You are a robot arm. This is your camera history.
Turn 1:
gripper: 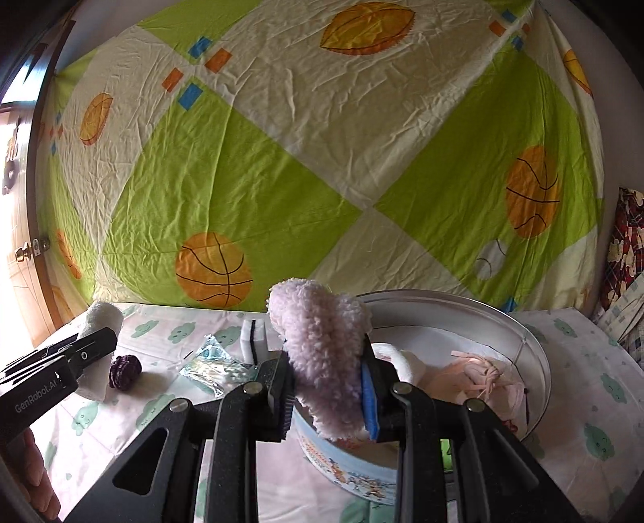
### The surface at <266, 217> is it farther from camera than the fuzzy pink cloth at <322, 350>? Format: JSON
{"value": true}

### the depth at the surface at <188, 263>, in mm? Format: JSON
{"value_mm": 369}

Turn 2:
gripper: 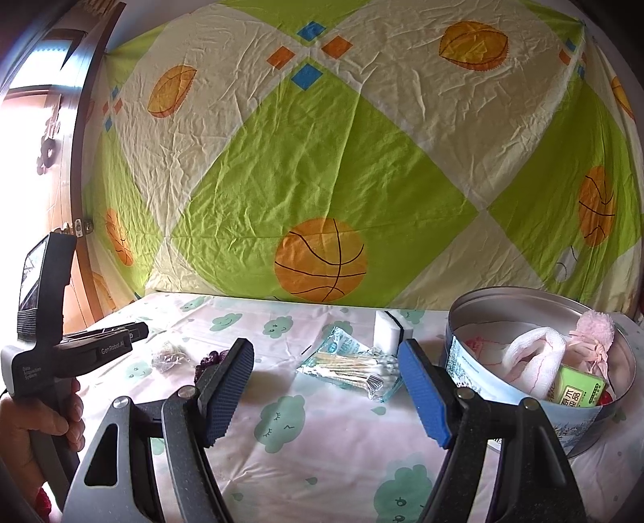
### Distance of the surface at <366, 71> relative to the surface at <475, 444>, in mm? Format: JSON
{"value_mm": 403}

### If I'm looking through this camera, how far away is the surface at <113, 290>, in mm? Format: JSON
{"value_mm": 595}

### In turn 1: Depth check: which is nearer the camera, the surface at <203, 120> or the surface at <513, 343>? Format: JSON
{"value": "surface at <513, 343>"}

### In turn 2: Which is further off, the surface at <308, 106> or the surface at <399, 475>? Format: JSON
{"value": "surface at <308, 106>"}

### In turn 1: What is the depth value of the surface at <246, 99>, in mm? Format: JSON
{"value_mm": 265}

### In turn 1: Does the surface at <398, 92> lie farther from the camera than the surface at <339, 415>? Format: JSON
{"value": true}

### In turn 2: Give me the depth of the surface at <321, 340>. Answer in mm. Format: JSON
{"value_mm": 332}

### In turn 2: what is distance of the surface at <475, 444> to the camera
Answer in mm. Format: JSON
{"value_mm": 47}

